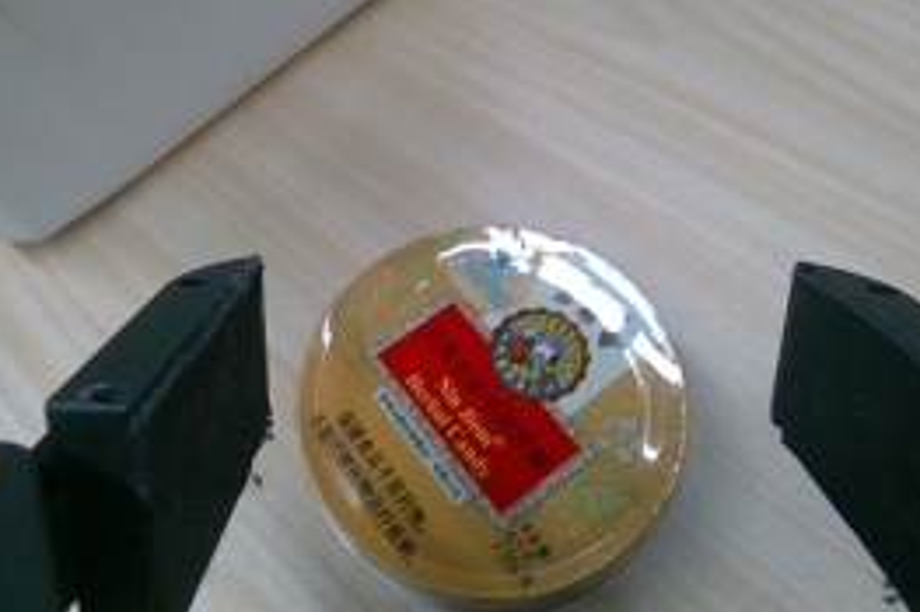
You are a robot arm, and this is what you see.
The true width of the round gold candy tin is 6.6cm.
